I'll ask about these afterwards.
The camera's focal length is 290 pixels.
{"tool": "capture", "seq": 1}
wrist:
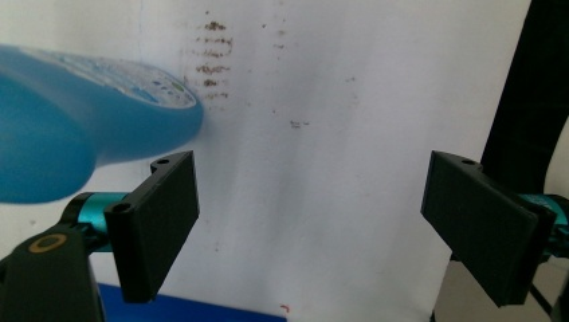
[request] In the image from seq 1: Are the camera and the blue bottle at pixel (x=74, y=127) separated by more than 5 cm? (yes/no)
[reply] yes
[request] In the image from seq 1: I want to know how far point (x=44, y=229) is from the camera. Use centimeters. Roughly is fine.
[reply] around 29 cm
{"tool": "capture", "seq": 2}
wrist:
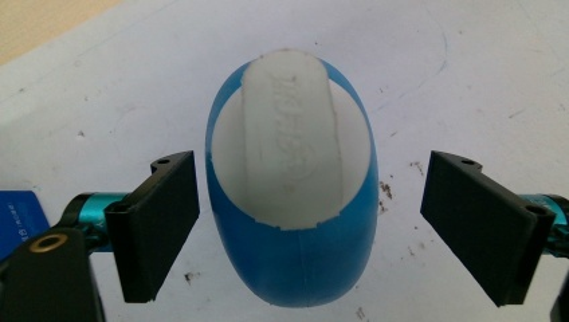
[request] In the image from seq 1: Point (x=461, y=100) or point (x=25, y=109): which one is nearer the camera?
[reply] point (x=25, y=109)
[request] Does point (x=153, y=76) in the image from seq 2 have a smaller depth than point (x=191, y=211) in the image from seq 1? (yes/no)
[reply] no
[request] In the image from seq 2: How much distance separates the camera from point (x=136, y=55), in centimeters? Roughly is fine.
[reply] around 26 cm
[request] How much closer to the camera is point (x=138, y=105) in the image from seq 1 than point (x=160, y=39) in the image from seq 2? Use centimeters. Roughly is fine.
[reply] 10 cm
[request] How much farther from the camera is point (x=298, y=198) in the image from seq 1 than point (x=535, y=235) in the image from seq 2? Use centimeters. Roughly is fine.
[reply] 20 cm
